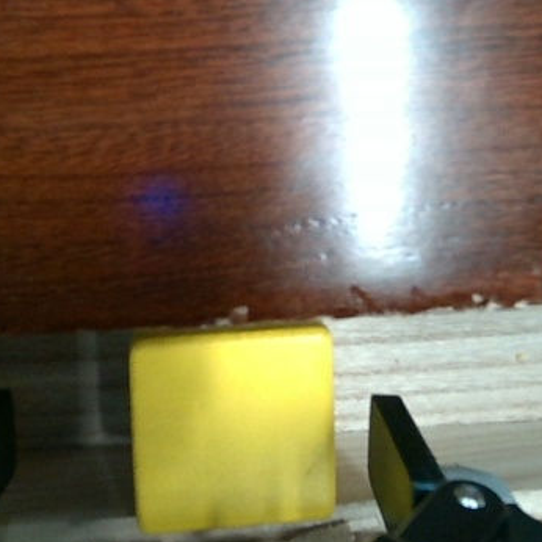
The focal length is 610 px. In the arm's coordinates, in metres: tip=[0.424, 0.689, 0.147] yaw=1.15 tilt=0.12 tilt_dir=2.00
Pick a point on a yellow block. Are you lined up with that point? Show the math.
Yellow block: at (234, 425)
Going straight down, the gripper lands at: (197, 409)
Offset right in the image ≈ 0.009 m
Offset up in the image ≈ 0.001 m
Image right, in the arm's axes = (cos(yaw), sin(yaw)) = (cos(1.15), sin(1.15)) = (0.408, 0.913)
Image up, in the arm's axes = (-sin(yaw), cos(yaw)) = (-0.913, 0.408)
Move = offset right × image right + offset up × image up = 0.009 × (0.408, 0.913) + 0.001 × (-0.913, 0.408) = (0.003, 0.009) m
Goal = tip + move = (0.424, 0.689) + (0.003, 0.009) = (0.427, 0.698) m
Distance to move = √(0.003² + 0.009²) = 0.009 m
Lined up (within 0.02 m)? 0.009 < 0.02, so yes
